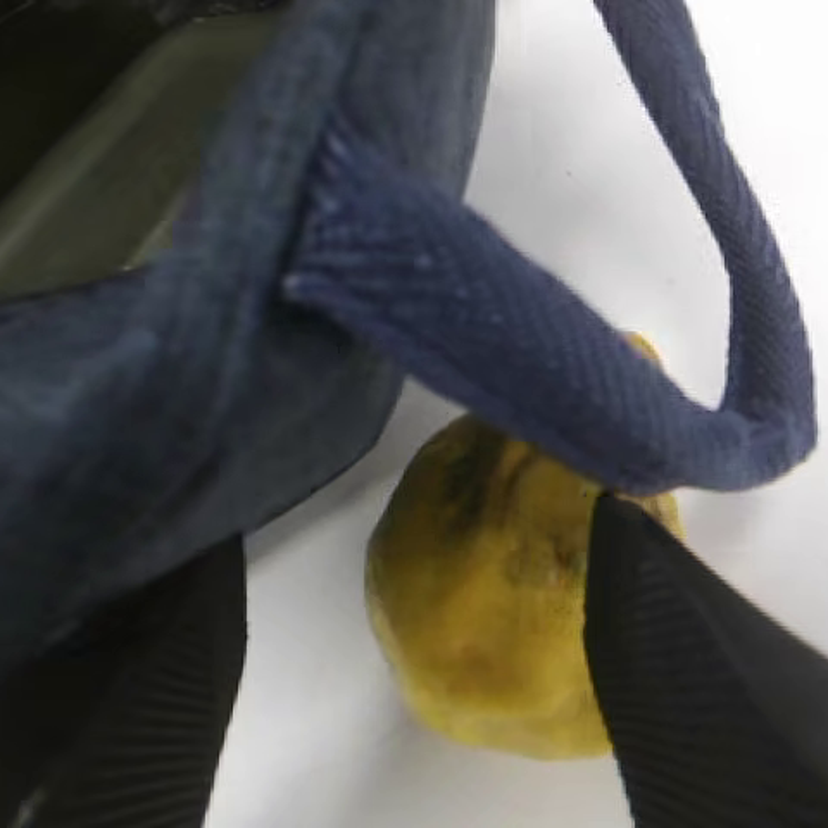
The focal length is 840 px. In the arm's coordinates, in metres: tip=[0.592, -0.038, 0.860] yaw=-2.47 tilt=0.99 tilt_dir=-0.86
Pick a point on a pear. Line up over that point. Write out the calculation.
Pear: at (499, 595)
Going straight down, the gripper lands at: (426, 641)
Offset right in the image ≈ 0.014 m
Offset up in the image ≈ 0.006 m
Image right, in the arm's axes = (cos(yaw), sin(yaw)) = (cos(-2.47), sin(-2.47)) = (-0.783, -0.622)
Image up, in the arm's axes = (-sin(yaw), cos(yaw)) = (0.622, -0.783)
Move = offset right × image right + offset up × image up = 0.014 × (-0.783, -0.622) + 0.006 × (0.622, -0.783) = (-0.007, -0.013) m
Goal = tip + move = (0.592, -0.038) + (-0.007, -0.013) = (0.585, -0.051) m
Distance to move = √((-0.007)² + (-0.013)²) = 0.015 m
Already lined up (within 0.02 m)? 0.015 < 0.02, so yes
